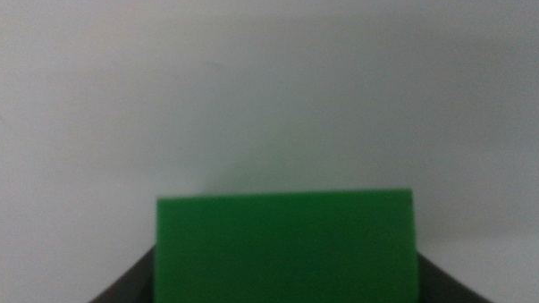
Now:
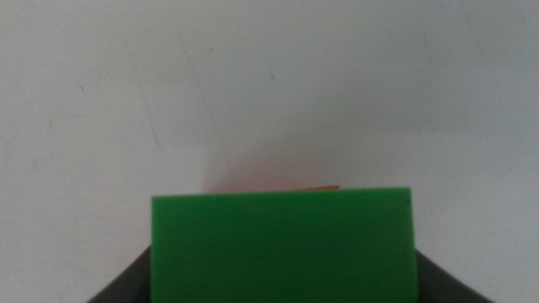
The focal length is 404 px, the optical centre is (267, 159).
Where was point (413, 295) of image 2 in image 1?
on the gripper
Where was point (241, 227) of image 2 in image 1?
moved
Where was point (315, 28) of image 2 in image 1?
out of view
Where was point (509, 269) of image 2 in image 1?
out of view
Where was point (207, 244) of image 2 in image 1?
moved
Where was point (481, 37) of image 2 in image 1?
out of view
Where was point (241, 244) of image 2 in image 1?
moved
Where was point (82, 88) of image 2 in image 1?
out of view
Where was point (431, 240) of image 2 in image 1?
out of view
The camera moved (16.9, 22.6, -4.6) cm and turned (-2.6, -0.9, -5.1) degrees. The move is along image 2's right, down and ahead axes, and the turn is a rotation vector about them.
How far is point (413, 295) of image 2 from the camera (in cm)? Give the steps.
Match in image 1: it moves with the camera, so can't triangulate
Depth ≈ 8.5 cm
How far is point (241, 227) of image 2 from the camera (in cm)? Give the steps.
Match in image 1: it moved, so can't triangulate
Depth ≈ 8.3 cm
